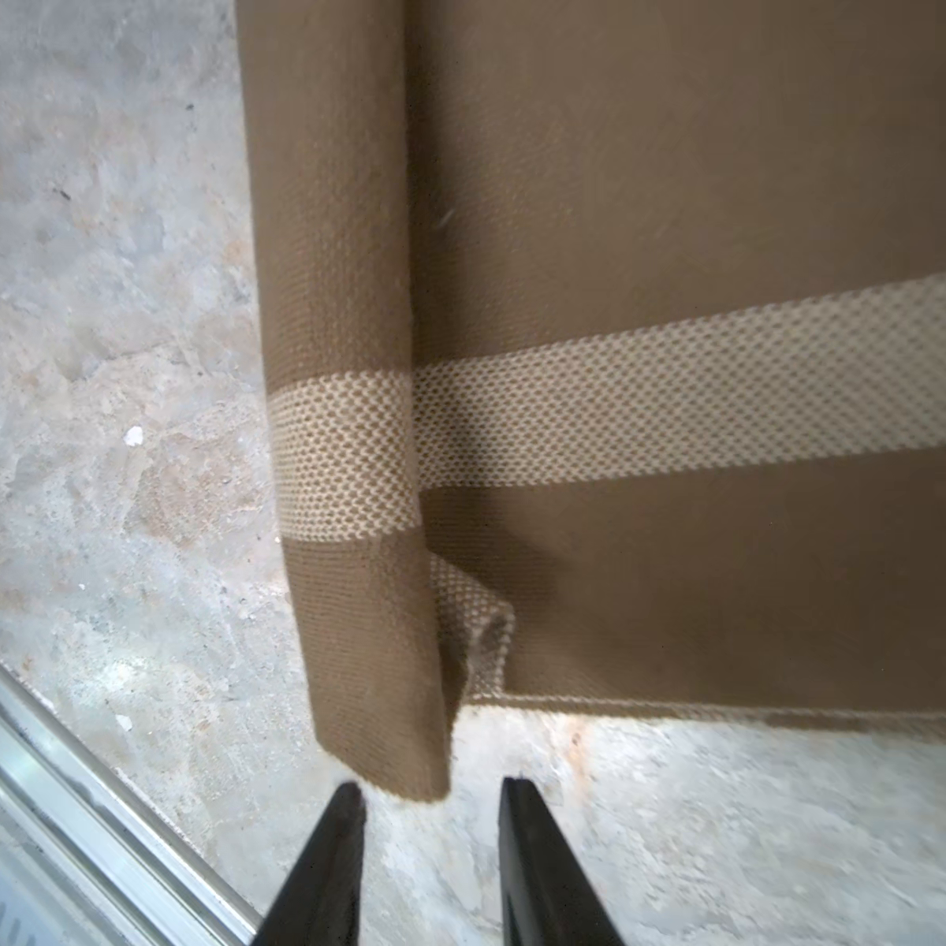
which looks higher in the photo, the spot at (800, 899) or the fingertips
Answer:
the fingertips
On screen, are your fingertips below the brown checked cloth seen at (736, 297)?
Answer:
yes
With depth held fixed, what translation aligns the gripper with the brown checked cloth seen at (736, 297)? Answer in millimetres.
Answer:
right 62, then up 73
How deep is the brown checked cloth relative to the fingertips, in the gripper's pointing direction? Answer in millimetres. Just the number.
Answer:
55
